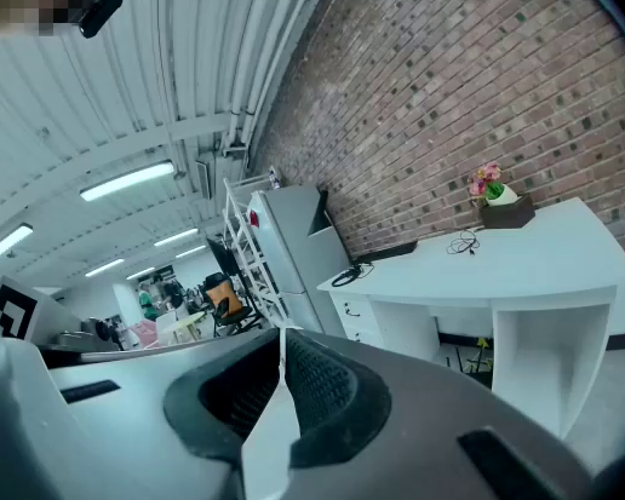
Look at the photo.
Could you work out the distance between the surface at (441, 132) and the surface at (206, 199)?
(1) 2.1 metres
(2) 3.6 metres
2
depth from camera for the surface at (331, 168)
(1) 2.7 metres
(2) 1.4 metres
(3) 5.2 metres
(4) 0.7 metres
2
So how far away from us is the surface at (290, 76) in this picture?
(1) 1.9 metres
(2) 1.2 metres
2
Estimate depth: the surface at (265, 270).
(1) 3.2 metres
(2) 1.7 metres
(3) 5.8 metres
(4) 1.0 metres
2
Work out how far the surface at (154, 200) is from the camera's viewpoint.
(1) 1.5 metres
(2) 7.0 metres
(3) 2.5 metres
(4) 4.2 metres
3
